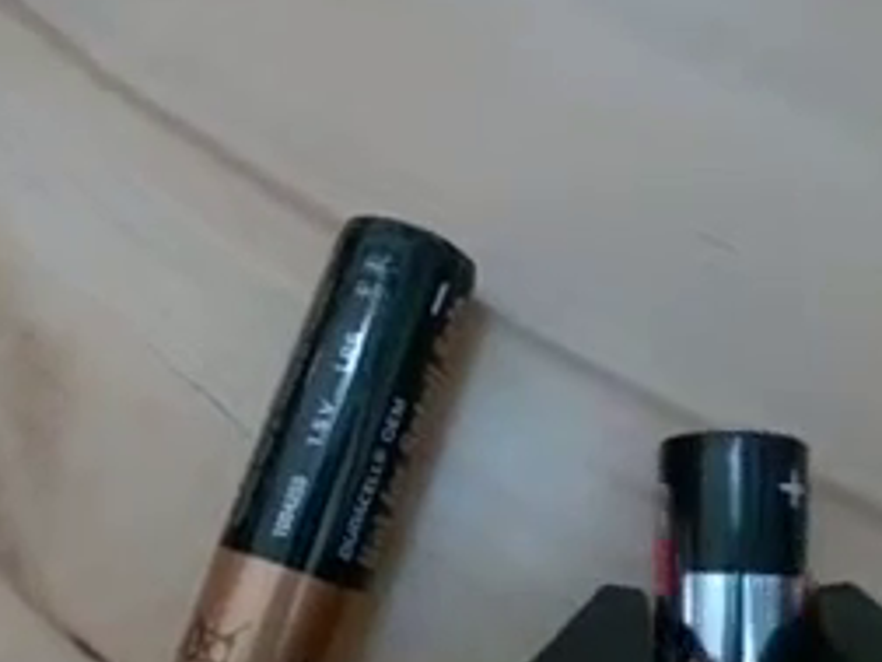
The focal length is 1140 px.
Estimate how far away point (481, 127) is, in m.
0.117
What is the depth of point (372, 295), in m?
0.104
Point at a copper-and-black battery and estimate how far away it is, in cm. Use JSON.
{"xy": [316, 478], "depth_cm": 10.1}
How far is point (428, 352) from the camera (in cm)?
10.5
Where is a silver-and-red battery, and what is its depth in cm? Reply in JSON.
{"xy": [726, 565], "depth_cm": 9.4}
